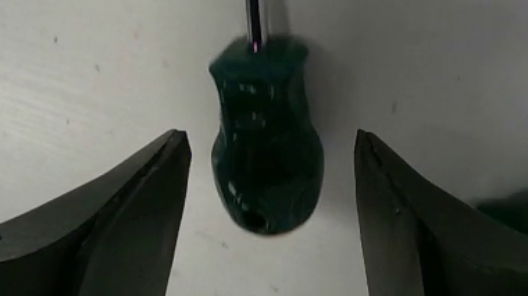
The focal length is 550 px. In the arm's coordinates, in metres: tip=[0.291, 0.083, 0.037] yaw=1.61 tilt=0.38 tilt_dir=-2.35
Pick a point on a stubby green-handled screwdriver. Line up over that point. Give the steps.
Stubby green-handled screwdriver: pixel (267, 148)
Spot straight below the gripper: (272, 139)
Offset right in the picture ≈ -0.001 m
Offset up in the picture ≈ -0.003 m
Picture right, in the arm's axes = (cos(yaw), sin(yaw)) = (cos(1.61), sin(1.61)) = (-0.039, 0.999)
Picture up, in the arm's axes = (-sin(yaw), cos(yaw)) = (-0.999, -0.039)
Move = offset right × picture right + offset up × picture up = -0.001 × (-0.039, 0.999) + (-0.003) × (-0.999, -0.039) = (0.003, -0.001) m
Goal = tip + move = (0.291, 0.083) + (0.003, -0.001) = (0.294, 0.082) m
Distance to move = √(0.003² + (-0.001)²) = 0.003 m
Lined up to begin with (within 0.02 m)? 0.003 < 0.02, so yes
